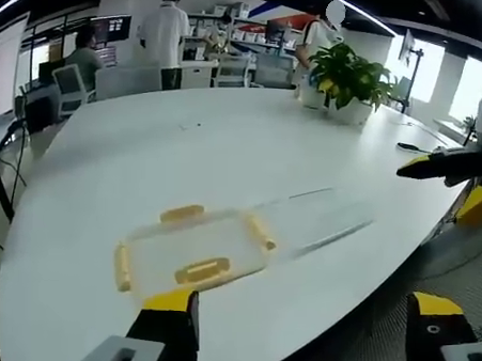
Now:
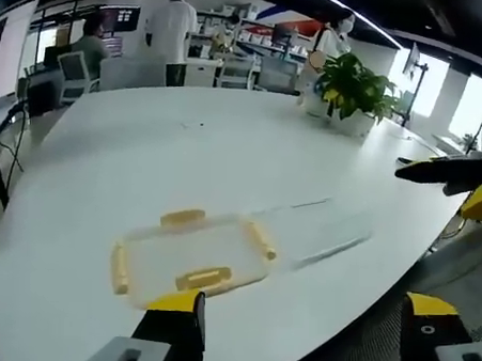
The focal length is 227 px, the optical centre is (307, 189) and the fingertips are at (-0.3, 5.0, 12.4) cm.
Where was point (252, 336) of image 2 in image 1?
[251, 327]
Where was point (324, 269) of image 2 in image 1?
[324, 256]
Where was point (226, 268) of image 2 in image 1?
[224, 259]
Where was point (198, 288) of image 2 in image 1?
[196, 283]
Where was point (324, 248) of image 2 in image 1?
[324, 235]
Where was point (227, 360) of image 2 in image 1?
[225, 352]
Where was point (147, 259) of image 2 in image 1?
[149, 256]
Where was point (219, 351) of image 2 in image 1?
[217, 344]
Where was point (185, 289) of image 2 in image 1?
[184, 283]
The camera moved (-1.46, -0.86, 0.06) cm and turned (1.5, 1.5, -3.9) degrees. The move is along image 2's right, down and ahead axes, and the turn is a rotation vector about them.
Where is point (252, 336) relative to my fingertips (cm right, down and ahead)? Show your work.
Match in image 1: (251, 327)
Lens distortion: large, but it has little effect on this depth
With the camera's turn undone = (251, 327) rotated by (-1.5, -1.5, 3.9) degrees = (234, 332)
Shift in x = 234 - 252 = -18 px
Pixels from centre = 234 - 307 = -73 px
Depth = (focal length * move right - pixels from centre * move ahead) / shift = (227 * (-1.46) - (-73) * 0.06) / (-18) = (-331.42 - (-4.38)) / (-18) = -327.04 / (-18) = 18.2 cm
Right of the camera ≈ -5.3 cm
Down from the camera ≈ 14.3 cm
From the fingertips = (right, down, depth) - fingertips = (-5.3, 14.3, 18.2) - (-0.3, 5.0, 12.4) = (-5.0, 9.3, 5.8) cm
Would the fingertips close on that exact spot? no
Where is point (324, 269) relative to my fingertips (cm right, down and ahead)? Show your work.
Match in image 1: (324, 256)
Lens distortion: small
With the camera's turn undone = (324, 256) rotated by (-1.5, -1.5, 3.9) degrees = (313, 263)
Shift in x = 313 - 324 = -11 px
Pixels from centre = 313 - 307 = 6 px
Depth = (focal length * move right - pixels from centre * move ahead) / shift = (227 * (-1.46) - 6 * 0.06) / (-11) = (-331.42 - 0.36) / (-11) = -331.78 / (-11) = 30.2 cm
Right of the camera ≈ 2.4 cm
Down from the camera ≈ 11.1 cm
From the fingertips = (right, down, depth) - fingertips = (2.4, 11.1, 30.2) - (-0.3, 5.0, 12.4) = (2.7, 6.1, 17.8) cm
Would the fingertips close on that exact spot? no
